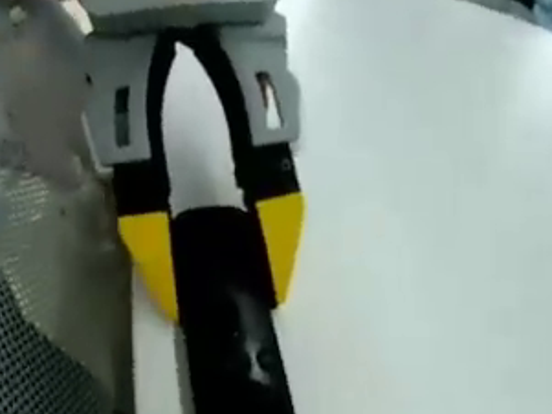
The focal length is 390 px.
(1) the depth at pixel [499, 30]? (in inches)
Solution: About 24.6 inches
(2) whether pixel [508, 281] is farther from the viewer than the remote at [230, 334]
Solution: Yes
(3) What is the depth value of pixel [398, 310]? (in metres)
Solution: About 0.182 metres
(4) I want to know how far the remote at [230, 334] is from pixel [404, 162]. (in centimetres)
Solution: About 18.1 centimetres
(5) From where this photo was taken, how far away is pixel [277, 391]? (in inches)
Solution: About 5.2 inches
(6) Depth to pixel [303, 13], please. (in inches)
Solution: About 19.1 inches
